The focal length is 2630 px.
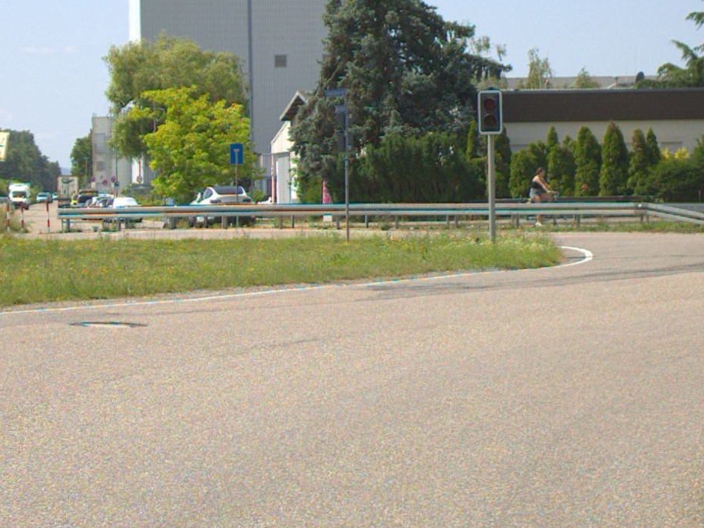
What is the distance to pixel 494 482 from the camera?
1290 cm

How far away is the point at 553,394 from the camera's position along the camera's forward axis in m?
17.9

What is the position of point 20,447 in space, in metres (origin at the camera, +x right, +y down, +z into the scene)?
(-1.79, 0.99, 14.18)

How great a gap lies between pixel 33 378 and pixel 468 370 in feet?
11.3

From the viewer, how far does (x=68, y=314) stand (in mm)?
25900

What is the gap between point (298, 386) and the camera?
18.2m

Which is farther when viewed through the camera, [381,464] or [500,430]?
[500,430]

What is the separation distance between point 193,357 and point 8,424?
5.40m

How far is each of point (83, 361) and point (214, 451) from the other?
606 centimetres

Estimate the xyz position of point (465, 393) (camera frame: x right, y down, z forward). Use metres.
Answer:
(0.77, 0.88, 18.07)

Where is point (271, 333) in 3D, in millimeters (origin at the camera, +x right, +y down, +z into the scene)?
(-726, 621, 23645)

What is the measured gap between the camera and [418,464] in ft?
44.6

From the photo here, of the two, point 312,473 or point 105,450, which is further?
point 105,450

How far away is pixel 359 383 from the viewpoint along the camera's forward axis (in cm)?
1856

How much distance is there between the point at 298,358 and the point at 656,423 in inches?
206

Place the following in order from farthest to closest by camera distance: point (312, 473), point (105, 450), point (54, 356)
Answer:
point (54, 356), point (105, 450), point (312, 473)

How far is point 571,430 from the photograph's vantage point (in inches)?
611

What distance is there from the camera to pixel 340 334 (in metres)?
23.7

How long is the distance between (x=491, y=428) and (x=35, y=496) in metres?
4.04

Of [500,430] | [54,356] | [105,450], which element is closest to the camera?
[105,450]

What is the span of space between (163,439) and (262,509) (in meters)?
2.96

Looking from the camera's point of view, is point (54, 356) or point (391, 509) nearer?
point (391, 509)

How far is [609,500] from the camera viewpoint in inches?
482
